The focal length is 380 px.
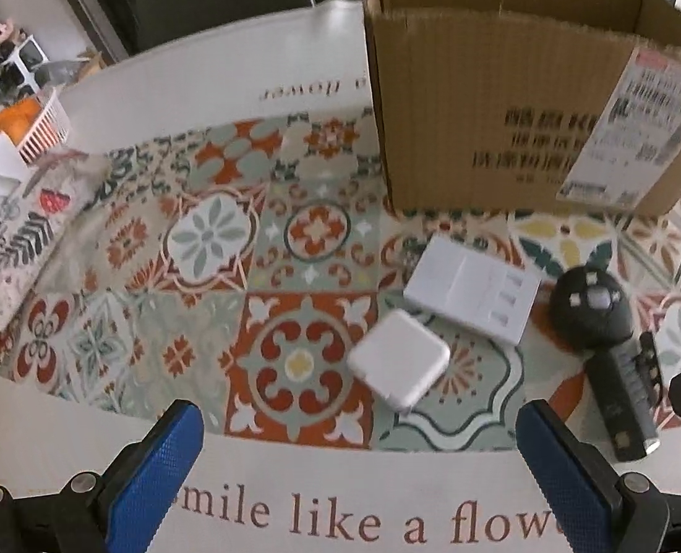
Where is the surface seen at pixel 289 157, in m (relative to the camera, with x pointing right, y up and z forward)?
(-0.045, 0.105, 0.323)

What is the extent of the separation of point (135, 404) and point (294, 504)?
0.139 metres

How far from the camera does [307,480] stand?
0.201 metres

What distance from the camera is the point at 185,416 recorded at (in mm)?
100

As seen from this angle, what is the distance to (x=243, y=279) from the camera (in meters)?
0.273

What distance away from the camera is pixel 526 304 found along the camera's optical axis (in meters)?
0.208

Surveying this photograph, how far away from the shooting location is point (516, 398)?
0.656 ft

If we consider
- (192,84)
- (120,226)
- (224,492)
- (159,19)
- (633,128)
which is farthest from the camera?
(159,19)

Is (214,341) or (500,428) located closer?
(500,428)

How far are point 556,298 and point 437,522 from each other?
0.150m

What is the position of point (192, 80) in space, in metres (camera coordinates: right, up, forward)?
(-0.205, 0.270, 0.443)

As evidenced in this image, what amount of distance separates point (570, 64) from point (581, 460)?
0.564 feet

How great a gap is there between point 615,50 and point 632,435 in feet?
0.665

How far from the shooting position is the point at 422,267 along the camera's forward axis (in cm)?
23.1

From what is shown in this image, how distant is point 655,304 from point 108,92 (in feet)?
2.532

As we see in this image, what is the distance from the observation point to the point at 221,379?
0.240 m

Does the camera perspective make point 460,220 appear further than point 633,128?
Yes

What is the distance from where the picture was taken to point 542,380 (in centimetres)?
20.1

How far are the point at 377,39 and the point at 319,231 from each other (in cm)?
15.4

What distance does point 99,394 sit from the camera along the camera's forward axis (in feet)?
0.824

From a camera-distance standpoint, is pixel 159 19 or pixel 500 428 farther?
pixel 159 19

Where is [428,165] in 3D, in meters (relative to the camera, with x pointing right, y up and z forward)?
(0.053, 0.068, 0.223)

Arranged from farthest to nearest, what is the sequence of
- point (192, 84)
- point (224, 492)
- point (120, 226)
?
point (192, 84) > point (120, 226) > point (224, 492)
